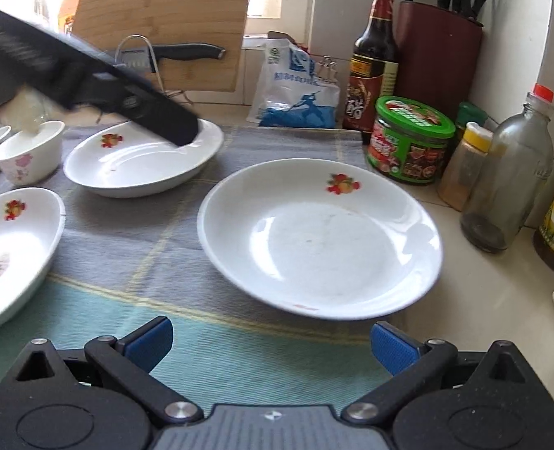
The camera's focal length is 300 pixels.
depth to the surface at (74, 65) (centimeters)	6.9
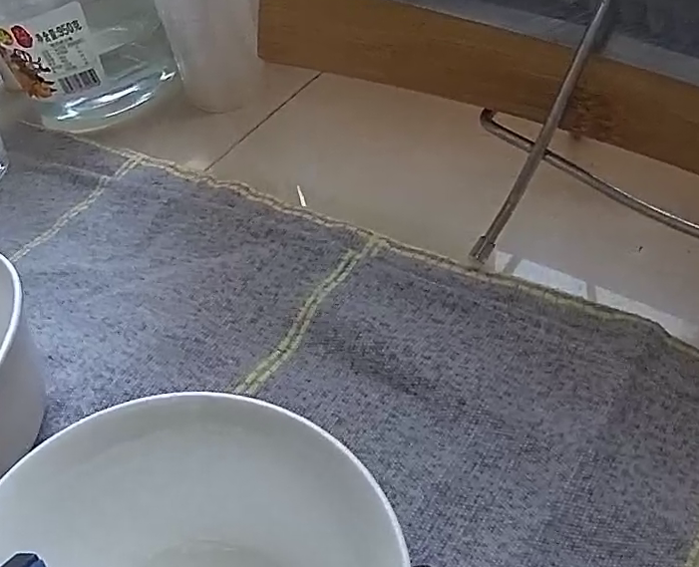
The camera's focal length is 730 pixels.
depth to the surface at (258, 127) (centimeters)	37.3
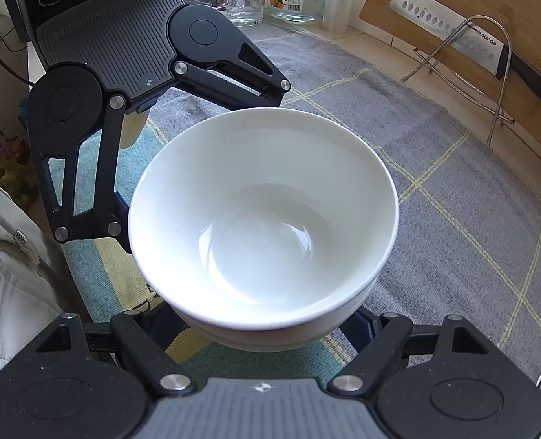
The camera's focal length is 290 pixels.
depth to the surface at (328, 28) (centimeters)	43.5
